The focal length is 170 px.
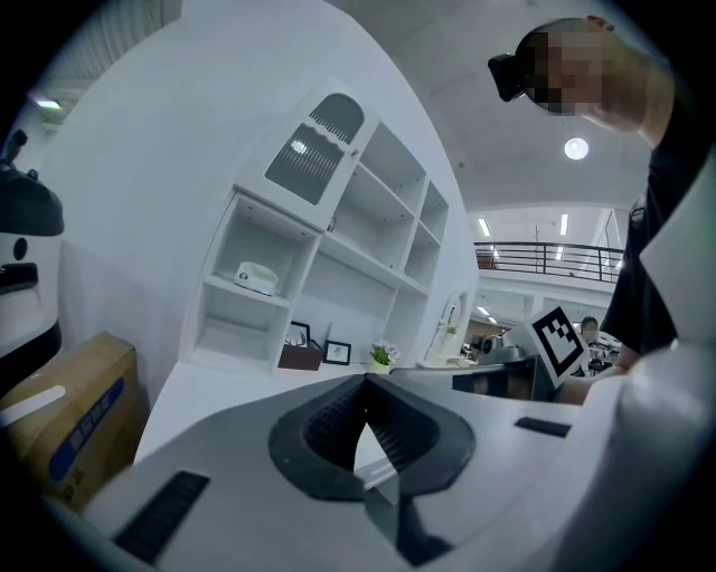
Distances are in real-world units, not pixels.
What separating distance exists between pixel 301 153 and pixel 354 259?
0.449m

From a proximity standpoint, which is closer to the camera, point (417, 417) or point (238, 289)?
point (417, 417)

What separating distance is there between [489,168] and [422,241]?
16.461 feet

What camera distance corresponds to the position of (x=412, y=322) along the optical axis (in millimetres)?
970

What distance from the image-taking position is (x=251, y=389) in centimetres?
38.0

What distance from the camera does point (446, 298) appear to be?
1552 millimetres

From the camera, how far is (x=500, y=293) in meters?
3.589

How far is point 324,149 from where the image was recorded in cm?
47.1

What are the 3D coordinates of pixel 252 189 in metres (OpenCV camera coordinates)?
(-0.290, -0.265, 0.371)

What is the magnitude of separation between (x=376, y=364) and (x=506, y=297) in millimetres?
4696

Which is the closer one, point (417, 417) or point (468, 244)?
point (417, 417)

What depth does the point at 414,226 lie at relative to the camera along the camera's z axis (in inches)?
31.16

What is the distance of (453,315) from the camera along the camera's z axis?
1.717 m

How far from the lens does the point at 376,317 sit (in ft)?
3.434

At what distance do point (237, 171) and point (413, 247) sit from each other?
0.993 m

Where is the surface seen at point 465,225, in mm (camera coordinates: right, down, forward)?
(1226, -725, 1705)

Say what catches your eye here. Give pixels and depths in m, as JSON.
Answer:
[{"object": "pack", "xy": [255, 275], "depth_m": 0.456}]
